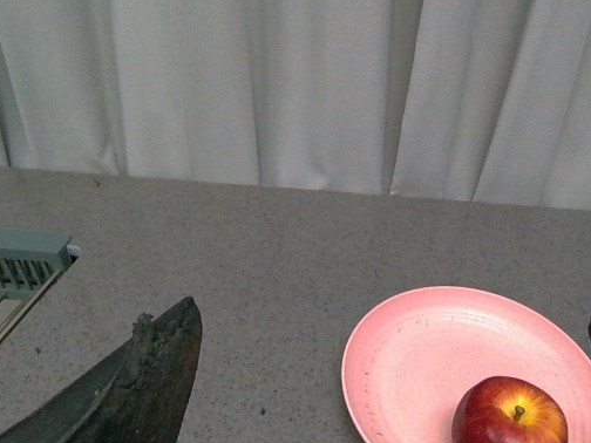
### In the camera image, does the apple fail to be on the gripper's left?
yes

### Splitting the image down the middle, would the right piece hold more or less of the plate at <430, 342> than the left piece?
more

